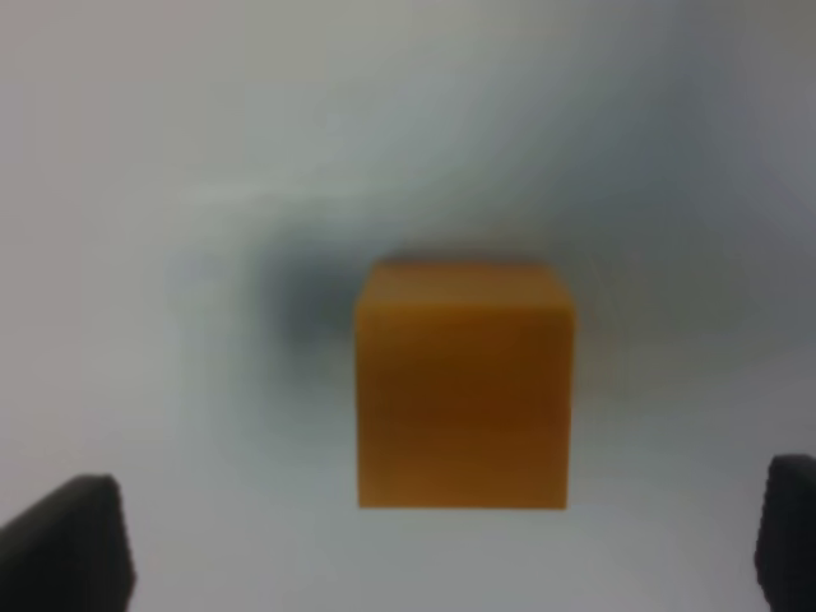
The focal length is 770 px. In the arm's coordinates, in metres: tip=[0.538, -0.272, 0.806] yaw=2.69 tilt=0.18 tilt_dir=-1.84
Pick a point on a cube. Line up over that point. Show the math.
Cube: at (463, 381)
Where the gripper would land: (434, 457)
Offset right in the picture: about 0.006 m
Offset up in the picture: about 0.014 m
Picture right, in the arm's axes = (cos(yaw), sin(yaw)) = (cos(2.69), sin(2.69)) = (-0.900, 0.436)
Picture up, in the arm's axes = (-sin(yaw), cos(yaw)) = (-0.436, -0.900)
Move = offset right * picture right + offset up * picture up = 0.006 * (-0.900, 0.436) + 0.014 * (-0.436, -0.900) = (-0.012, -0.010) m
Target = tip + move = (0.538, -0.272) + (-0.012, -0.010) = (0.526, -0.282) m
Length of the move = sqrt((-0.012)^2 + (-0.010)^2) = 0.016 m
Lined up before moving (within 0.02 m)? 0.016 < 0.02, so yes
